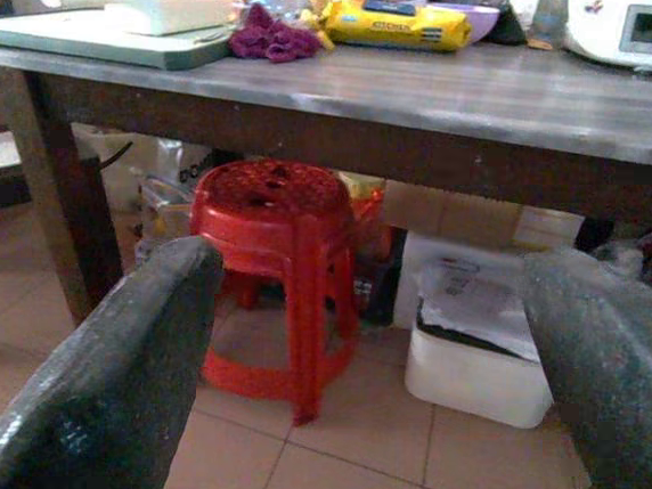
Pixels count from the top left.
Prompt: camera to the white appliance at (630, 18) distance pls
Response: 28.6 in

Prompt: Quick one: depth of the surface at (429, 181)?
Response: 21.5 in

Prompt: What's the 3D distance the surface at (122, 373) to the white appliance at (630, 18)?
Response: 36.1 in

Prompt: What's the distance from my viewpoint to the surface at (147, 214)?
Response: 43.7 in

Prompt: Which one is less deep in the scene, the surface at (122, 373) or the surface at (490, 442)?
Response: the surface at (122, 373)

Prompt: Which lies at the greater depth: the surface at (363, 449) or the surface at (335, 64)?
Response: the surface at (363, 449)

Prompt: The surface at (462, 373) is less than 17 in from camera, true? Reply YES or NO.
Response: NO

